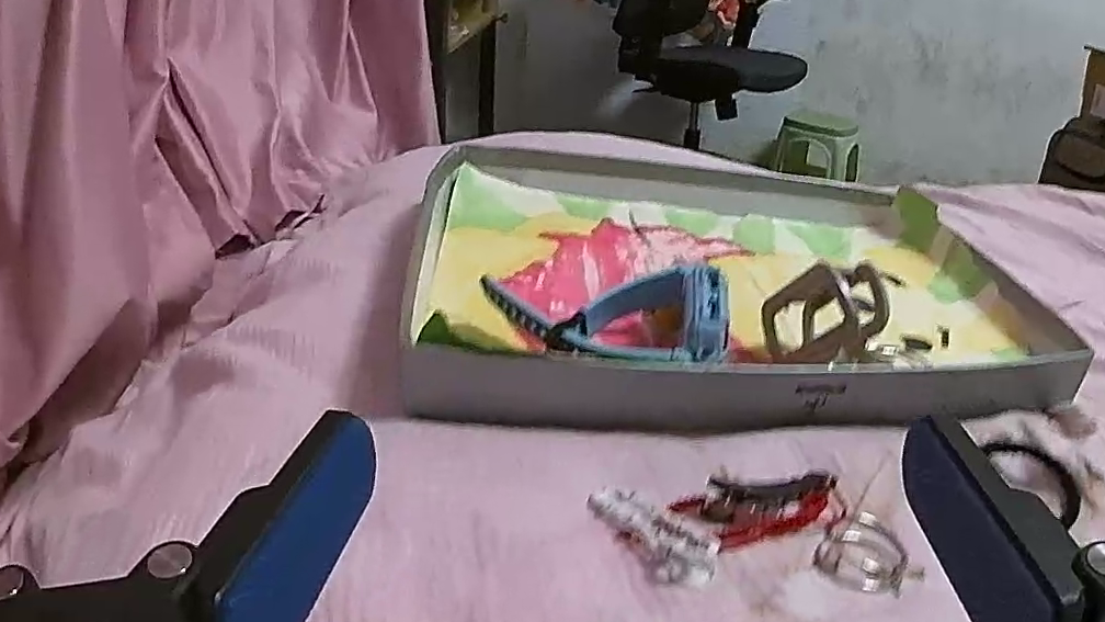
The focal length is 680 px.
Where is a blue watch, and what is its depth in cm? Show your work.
Pixel: (695, 286)
Opposite edges: (514, 324), (728, 312)
Apparent size = √((728 − 514)² + (324 − 312)²) = 214 px
Actual size ≈ 9.1 cm
Distance = focal length × actual size ÷ apparent size = 680 × 9.1 ÷ 214 = 28.9 cm
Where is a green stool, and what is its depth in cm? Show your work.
Pixel: (805, 133)
Opposite edges: (776, 139), (860, 149)
Apparent size = √((860 − 776)² + (149 − 139)²) = 85 px
Actual size ≈ 28.0 cm
Distance = focal length × actual size ÷ apparent size = 680 × 28.0 ÷ 85 = 224.0 cm
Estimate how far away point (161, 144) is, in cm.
61.9
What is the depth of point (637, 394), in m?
0.245
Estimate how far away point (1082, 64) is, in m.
2.375
